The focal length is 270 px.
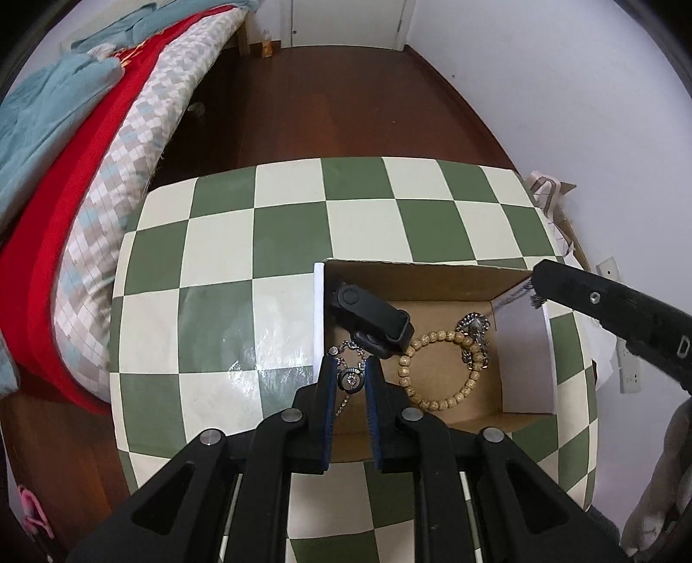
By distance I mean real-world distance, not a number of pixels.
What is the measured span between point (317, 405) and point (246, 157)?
0.978 metres

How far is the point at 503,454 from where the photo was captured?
0.053m

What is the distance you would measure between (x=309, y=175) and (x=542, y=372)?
0.957 ft

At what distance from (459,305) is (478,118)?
1.268 meters

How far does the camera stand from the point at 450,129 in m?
1.022

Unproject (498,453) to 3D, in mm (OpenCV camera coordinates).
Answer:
(41, 43, 54)

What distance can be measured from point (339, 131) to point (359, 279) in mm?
971

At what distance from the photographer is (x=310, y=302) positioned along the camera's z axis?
22.1cm

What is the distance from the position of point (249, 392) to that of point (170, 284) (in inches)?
4.99

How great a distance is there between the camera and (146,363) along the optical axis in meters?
0.183

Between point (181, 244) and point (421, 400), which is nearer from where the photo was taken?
point (421, 400)

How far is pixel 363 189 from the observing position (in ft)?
0.875

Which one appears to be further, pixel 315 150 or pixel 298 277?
pixel 315 150

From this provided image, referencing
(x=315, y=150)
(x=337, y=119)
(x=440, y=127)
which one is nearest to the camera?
(x=315, y=150)

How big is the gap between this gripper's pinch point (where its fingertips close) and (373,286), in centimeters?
7.5

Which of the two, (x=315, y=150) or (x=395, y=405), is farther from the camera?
(x=315, y=150)

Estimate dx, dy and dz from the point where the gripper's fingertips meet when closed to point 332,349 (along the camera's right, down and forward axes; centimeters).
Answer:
(-1.2, 0.8, 7.2)

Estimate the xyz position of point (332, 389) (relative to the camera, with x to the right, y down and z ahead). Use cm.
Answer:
(-0.6, 3.6, 9.5)

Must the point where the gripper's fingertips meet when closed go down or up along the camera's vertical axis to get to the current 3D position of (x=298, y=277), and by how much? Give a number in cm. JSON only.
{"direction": "up", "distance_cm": 4.9}

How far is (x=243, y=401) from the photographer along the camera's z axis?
0.187 m

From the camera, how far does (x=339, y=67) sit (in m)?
1.149

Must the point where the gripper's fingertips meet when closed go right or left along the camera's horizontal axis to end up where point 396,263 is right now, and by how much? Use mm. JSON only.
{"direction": "right", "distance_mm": 30}

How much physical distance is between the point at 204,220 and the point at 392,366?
0.229 metres

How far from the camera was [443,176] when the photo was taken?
11.39 inches

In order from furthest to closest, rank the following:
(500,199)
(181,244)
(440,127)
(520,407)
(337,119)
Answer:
(440,127), (337,119), (500,199), (181,244), (520,407)

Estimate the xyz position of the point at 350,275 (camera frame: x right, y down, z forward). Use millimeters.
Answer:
(2, -12, 173)

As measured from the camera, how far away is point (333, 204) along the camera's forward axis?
25.6 centimetres
